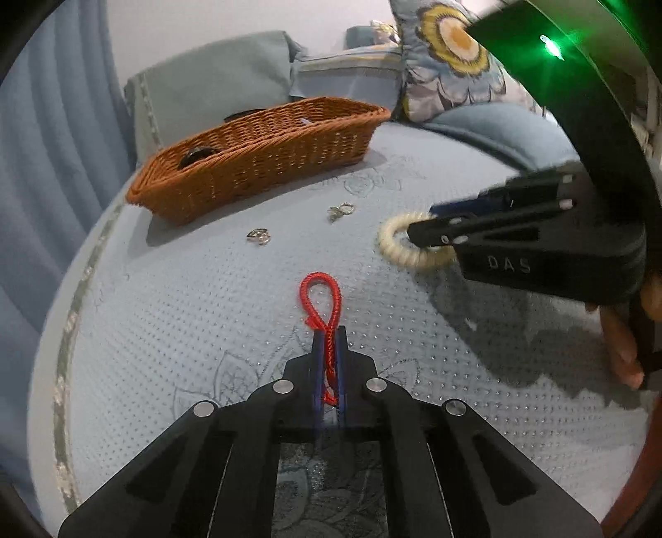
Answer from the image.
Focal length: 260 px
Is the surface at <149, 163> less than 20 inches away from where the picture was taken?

Yes

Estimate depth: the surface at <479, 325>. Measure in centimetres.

I'd say 12.0 centimetres.

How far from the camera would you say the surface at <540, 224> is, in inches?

Looks like 2.5 inches.

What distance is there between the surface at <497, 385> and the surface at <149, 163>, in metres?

About 0.408 metres, straight-line.

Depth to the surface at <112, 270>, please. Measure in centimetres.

The camera is 20.3 centimetres from the surface at <112, 270>.

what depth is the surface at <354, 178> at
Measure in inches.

The camera is 9.7 inches from the surface at <354, 178>.

